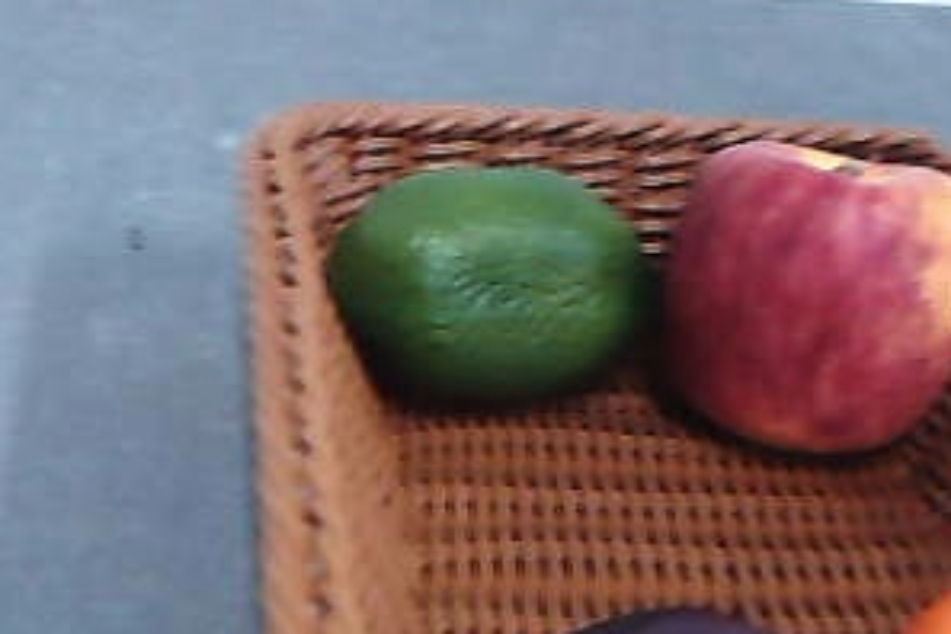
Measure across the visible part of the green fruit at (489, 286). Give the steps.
Real size ≈ 5.6 cm
Endpoints: (484, 169), (495, 406)
Size in the image = √((495 - 484)² + (406 - 169)²) = 237 px
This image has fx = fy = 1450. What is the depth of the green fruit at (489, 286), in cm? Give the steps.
Depth = focal length · real size / size in the image = 1450 · 5.6 / 237 = 34.3 cm
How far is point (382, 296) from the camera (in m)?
0.339
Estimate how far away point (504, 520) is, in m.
0.330
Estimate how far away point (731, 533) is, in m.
0.333
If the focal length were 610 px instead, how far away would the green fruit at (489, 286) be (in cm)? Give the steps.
Depth = focal length · real size / size in the image = 610 · 5.6 / 237 = 14.4 cm
